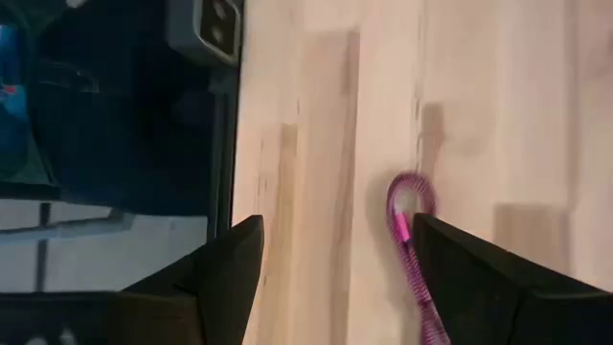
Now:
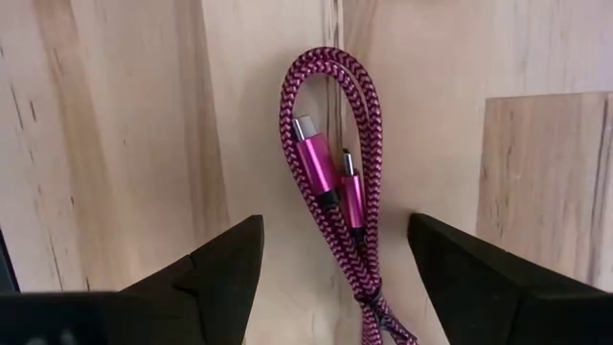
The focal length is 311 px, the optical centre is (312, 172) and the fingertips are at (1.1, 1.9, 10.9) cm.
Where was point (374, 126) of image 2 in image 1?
[434, 211]
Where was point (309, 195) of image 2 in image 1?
[398, 241]
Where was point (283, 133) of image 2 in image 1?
[388, 209]
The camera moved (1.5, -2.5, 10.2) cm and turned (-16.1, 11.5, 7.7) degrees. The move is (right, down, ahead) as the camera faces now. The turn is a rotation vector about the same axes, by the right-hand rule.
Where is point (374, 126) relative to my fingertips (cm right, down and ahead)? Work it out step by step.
Same point in image 1: (434, 211)
Lens distortion: small, but there's too little parallax to triangulate reliably
Depth by eye: about 9.4 cm
Right of the camera = (x - centre x) * depth / focal length = (374 - 312) * 9.4 / 311 = 1.9 cm
Down from the camera = (y - centre y) * depth / focal length = (126 - 172) * 9.4 / 311 = -1.4 cm
Offset = (right, down, depth) - fingertips = (1.9, -1.4, 9.4) - (1.1, 1.9, 10.9) = (0.8, -3.3, -1.5) cm
Would the fingertips close on that exact spot? no
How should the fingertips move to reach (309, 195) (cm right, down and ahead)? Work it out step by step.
Same point in image 1: (398, 241)
Lens distortion: small
With the camera's turn undone = (398, 241) rotated by (16.1, -11.5, -7.7) degrees = (335, 144)
Disparity in y = 144 - 195 = -51 px
Pixels from centre = 144 - 172 = -28 px
Depth = (focal length * move down - pixels from centre * move ahead) / disparity = (311 * (-2.5) - (-28) * 10.2) / (-51) = (-777.5 - (-285.6)) / (-51) = -491.9 / (-51) = 9.6 cm
Right of the camera = (x - centre x) * depth / focal length = (309 - 312) * 9.6 / 311 = -0.1 cm
Down from the camera = (y - centre y) * depth / focal length = (195 - 172) * 9.6 / 311 = 0.7 cm
Offset = (right, down, depth) - fingertips = (-0.1, 0.7, 9.6) - (1.1, 1.9, 10.9) = (-1.2, -1.2, -1.3) cm
Would the fingertips close on that exact spot? maybe
